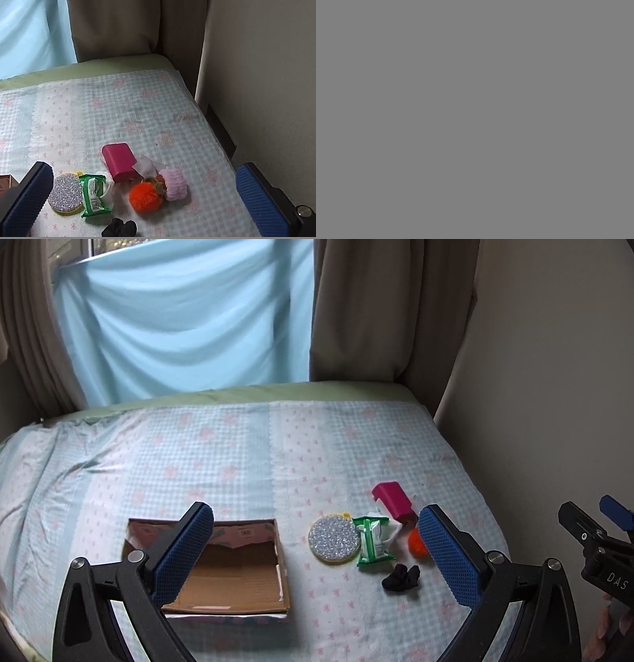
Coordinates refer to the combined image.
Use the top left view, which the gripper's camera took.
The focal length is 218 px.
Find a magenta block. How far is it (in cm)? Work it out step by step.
Position in the image: (120, 161)
Endpoints: (106, 167), (134, 157)
Size in pixels = sqrt((134 - 106)^2 + (167 - 157)^2) = 30 px
Real size: about 7.3 cm
Depth = focal length * real size / size in pixels = 218 * 7.3 / 30 = 53.0 cm
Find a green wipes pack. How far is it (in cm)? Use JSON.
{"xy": [95, 195], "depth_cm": 43.8}
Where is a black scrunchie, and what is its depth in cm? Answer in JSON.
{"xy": [120, 230], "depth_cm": 39.7}
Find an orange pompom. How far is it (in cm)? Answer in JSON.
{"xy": [145, 197], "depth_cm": 43.5}
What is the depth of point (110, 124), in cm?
65.5
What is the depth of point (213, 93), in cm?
90.8
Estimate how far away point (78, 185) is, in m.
0.493
